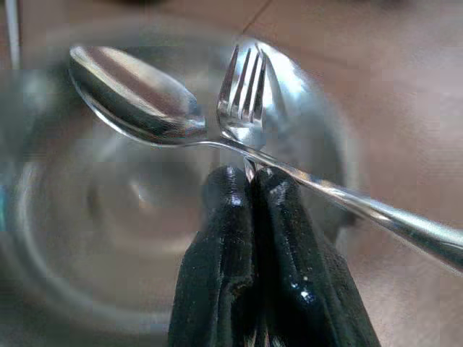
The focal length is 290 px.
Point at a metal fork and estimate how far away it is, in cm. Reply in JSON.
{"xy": [240, 112], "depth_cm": 13.0}
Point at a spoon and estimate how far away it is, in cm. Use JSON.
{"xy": [142, 103], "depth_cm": 13.6}
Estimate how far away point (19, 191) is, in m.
0.138
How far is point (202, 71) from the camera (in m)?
0.178
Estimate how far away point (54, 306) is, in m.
0.116
